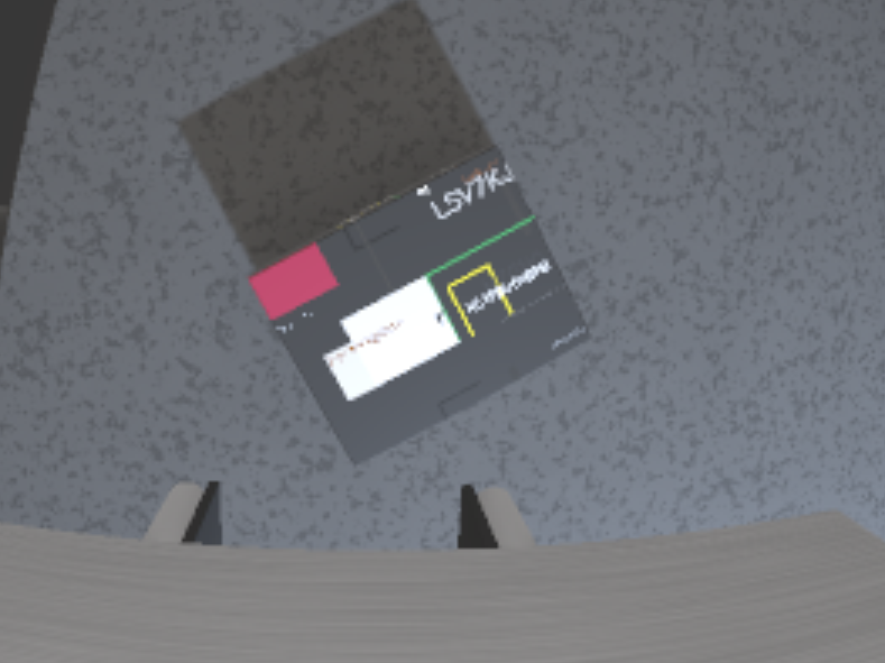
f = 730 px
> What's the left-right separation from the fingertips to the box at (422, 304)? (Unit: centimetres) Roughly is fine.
Measured sideways from the fingers, the position of the box is 4cm to the right.
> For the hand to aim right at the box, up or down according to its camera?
From the wrist cam's viewpoint, getting the tool on the box means going up.
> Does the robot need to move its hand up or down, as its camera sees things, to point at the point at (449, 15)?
In the camera picture, the vertical way to aim at the point at (449, 15) is up.
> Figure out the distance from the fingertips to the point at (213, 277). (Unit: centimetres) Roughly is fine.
Measured at the fingertips, my distance to the point at (213, 277) is 26cm.
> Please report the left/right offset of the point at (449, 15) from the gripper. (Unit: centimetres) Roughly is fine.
Measured sideways from the fingers, the position of the point at (449, 15) is 6cm to the right.
